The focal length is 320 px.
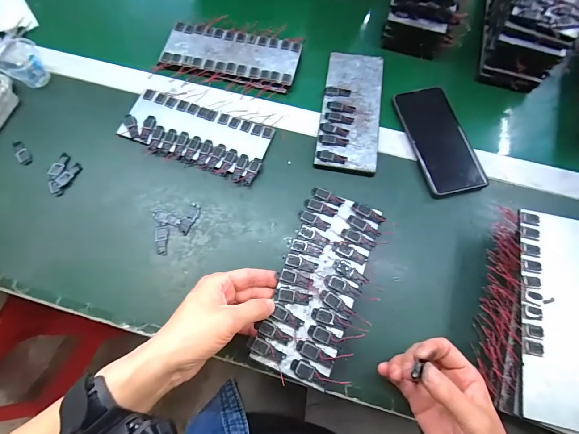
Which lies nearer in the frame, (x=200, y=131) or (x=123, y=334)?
(x=123, y=334)

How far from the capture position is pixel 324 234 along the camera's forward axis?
36.4 centimetres

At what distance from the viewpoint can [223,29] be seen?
1.604ft

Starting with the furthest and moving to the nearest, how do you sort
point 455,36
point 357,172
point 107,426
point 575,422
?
point 455,36 → point 357,172 → point 575,422 → point 107,426

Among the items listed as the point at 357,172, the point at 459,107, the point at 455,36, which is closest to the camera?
the point at 357,172

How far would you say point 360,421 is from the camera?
0.460 meters

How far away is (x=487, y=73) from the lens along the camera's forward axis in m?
0.465

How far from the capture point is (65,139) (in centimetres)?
43.5

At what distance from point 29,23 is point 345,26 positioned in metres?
0.528

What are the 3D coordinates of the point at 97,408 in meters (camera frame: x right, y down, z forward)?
(-0.144, 0.144, 0.240)

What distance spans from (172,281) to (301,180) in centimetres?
20.2

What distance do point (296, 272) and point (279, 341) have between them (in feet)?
0.237

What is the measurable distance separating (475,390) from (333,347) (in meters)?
0.130

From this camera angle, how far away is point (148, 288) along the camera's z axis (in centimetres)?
37.1

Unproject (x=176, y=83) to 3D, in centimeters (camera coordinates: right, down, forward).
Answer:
(-16.6, -19.6, 47.0)

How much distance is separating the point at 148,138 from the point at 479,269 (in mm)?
446

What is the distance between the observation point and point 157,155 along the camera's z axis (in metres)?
0.425

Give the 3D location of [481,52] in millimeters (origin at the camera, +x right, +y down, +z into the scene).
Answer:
(286, -245, 481)

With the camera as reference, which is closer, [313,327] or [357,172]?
[313,327]

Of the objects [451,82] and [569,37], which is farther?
[451,82]

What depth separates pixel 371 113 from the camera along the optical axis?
451 millimetres

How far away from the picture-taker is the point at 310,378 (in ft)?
1.019

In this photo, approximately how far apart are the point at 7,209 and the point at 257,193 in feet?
1.035
